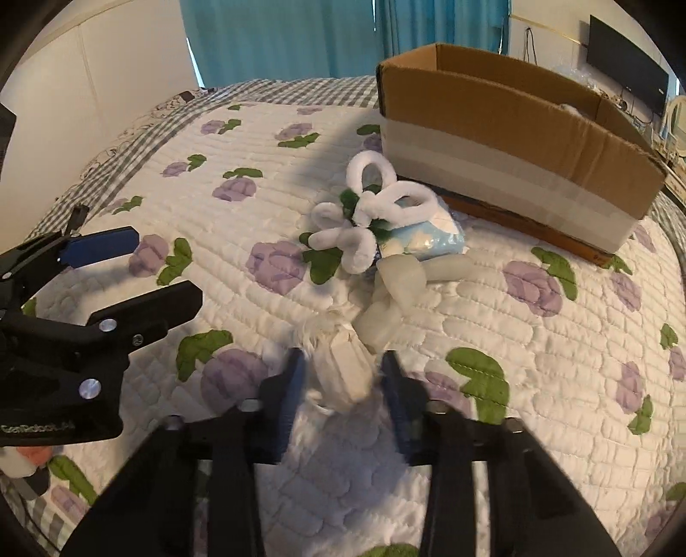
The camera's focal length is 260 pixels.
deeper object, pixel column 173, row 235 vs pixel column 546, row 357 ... Pixel column 173, row 235.
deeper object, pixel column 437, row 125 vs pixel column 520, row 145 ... Pixel column 437, row 125.
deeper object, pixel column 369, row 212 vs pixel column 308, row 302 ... Pixel column 308, row 302.
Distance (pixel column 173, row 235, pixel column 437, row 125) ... 0.230 meters.
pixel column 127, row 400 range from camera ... 0.125 meters.
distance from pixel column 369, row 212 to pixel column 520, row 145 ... 0.105 meters.
